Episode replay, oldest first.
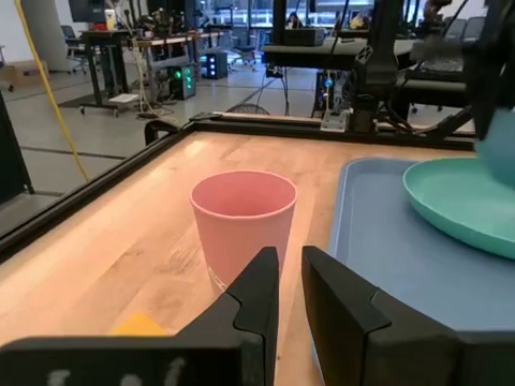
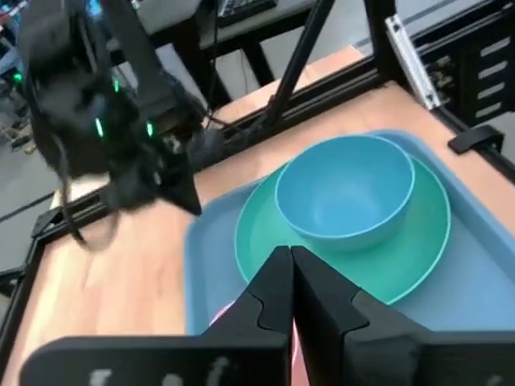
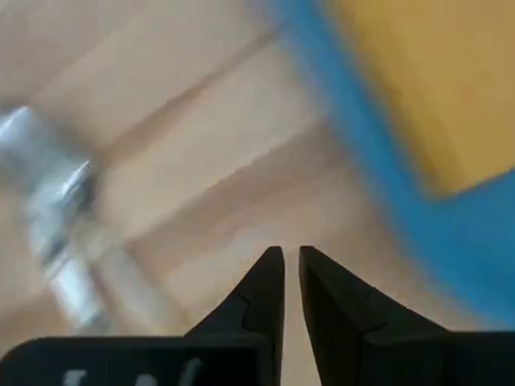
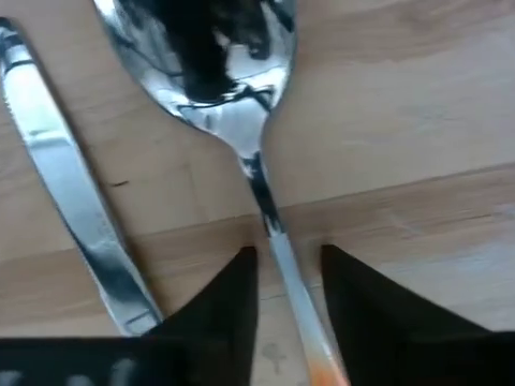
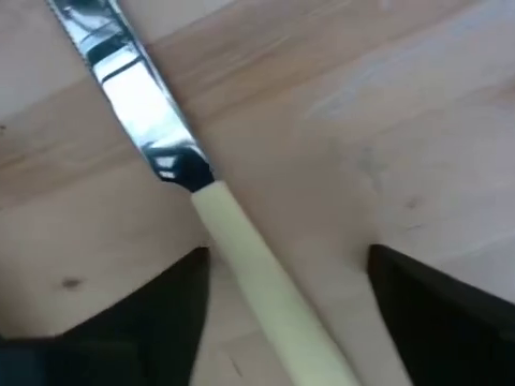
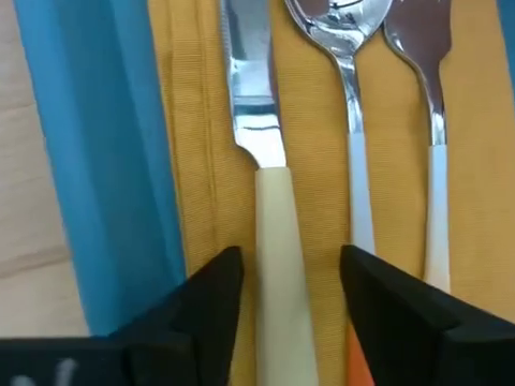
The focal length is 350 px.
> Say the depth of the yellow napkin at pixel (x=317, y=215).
Its depth is about 11.3 centimeters.
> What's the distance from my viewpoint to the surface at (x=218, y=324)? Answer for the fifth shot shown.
Roughly 10.8 centimeters.
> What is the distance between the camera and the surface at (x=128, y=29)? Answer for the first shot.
Around 371.7 centimeters.
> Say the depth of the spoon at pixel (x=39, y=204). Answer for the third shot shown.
Somewhere near 18.1 centimeters.
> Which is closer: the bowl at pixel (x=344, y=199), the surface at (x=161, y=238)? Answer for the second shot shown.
It's the bowl at pixel (x=344, y=199).
